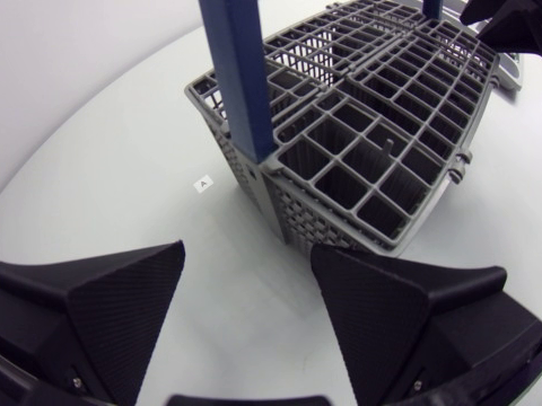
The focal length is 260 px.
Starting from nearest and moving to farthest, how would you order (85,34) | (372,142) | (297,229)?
(372,142), (297,229), (85,34)

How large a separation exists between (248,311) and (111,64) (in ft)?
1.720

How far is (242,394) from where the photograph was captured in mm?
159

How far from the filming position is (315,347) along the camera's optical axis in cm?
17.1

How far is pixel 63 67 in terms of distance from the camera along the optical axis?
321 mm

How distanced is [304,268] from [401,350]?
152 mm

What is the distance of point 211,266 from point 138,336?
15.2 cm

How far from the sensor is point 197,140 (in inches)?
11.22

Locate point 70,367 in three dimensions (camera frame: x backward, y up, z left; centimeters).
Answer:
(-3.2, -3.6, 4.0)

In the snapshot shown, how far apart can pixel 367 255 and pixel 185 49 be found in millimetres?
494

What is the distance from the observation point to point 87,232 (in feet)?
0.818

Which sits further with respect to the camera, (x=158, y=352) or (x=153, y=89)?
(x=153, y=89)

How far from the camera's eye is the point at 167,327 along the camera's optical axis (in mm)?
191

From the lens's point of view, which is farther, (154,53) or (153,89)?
(154,53)

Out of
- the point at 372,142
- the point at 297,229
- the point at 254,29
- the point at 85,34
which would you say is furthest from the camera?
the point at 85,34

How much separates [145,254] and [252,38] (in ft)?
0.245

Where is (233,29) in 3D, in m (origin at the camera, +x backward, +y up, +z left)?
(-0.060, 0.049, 0.010)

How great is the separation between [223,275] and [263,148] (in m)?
0.138

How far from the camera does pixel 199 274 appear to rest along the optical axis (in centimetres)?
21.1

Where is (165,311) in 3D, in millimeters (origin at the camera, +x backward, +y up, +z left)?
(-83, -41, 38)

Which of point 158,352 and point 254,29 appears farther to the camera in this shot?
point 158,352

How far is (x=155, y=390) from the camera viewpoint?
0.536ft

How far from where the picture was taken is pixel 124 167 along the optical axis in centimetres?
28.6
